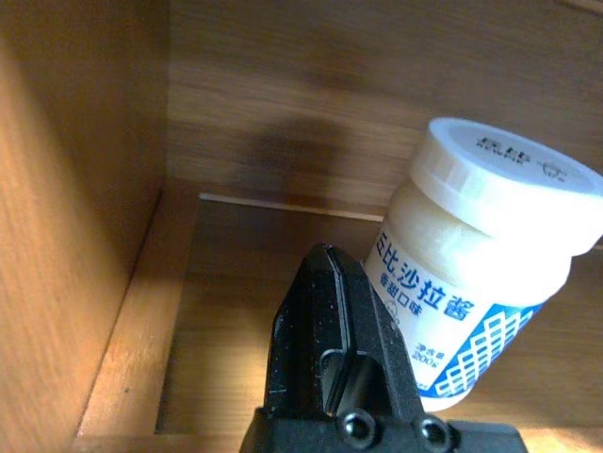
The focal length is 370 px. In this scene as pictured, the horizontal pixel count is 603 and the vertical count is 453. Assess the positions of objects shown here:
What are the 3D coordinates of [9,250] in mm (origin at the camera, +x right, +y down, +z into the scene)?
(-54, 4, 68)

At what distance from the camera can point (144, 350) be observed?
0.453ft

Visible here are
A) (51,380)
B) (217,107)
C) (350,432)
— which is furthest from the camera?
(217,107)

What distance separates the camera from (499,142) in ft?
0.387

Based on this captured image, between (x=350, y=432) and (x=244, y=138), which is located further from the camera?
(x=244, y=138)

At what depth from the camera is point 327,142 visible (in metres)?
0.239

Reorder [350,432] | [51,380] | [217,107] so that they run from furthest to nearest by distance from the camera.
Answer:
[217,107]
[51,380]
[350,432]

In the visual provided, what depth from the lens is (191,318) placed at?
0.517ft

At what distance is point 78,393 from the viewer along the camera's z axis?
0.110 meters

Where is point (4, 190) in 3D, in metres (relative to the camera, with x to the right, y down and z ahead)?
(-0.053, -0.007, 0.065)

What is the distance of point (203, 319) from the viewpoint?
159 millimetres

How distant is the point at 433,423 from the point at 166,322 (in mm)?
120

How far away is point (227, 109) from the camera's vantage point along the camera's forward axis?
0.216 m

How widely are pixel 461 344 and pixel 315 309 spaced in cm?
7.0

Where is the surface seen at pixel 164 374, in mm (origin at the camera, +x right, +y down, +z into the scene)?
(-49, 53, 133)

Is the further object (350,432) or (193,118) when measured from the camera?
(193,118)

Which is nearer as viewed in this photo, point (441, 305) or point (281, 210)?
point (441, 305)

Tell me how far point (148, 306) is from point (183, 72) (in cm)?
12.5

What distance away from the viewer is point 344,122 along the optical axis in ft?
0.759

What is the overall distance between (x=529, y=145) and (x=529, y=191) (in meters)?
0.040

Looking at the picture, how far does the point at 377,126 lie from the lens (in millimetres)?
236

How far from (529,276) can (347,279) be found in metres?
0.058
